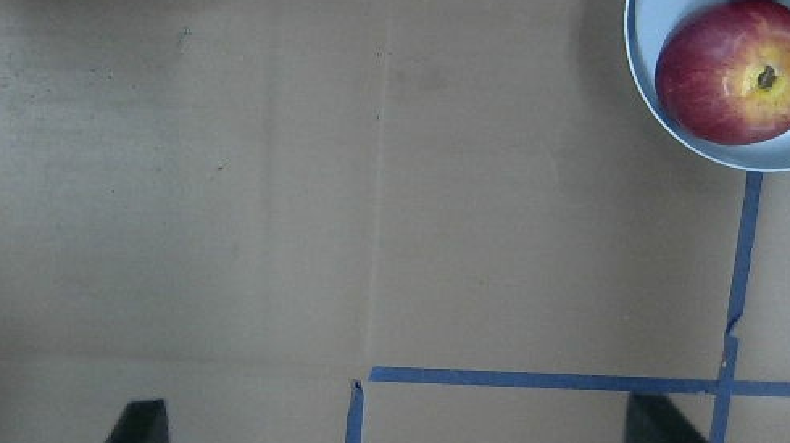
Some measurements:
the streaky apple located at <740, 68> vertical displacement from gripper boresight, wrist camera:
Up by 8 centimeters.
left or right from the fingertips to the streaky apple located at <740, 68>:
Right.
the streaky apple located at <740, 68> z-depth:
38 centimeters.
